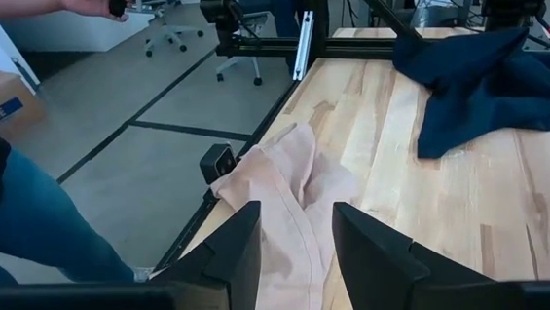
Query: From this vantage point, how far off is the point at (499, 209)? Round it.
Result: Roughly 36 centimeters from the viewpoint.
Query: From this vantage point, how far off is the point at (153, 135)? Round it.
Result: Roughly 209 centimeters from the viewpoint.
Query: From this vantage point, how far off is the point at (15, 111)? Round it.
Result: Roughly 239 centimeters from the viewpoint.
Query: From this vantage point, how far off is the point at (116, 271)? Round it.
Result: Roughly 102 centimeters from the viewpoint.
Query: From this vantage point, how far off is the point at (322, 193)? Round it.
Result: Roughly 37 centimeters from the viewpoint.
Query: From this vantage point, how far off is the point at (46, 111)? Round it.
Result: Roughly 264 centimeters from the viewpoint.
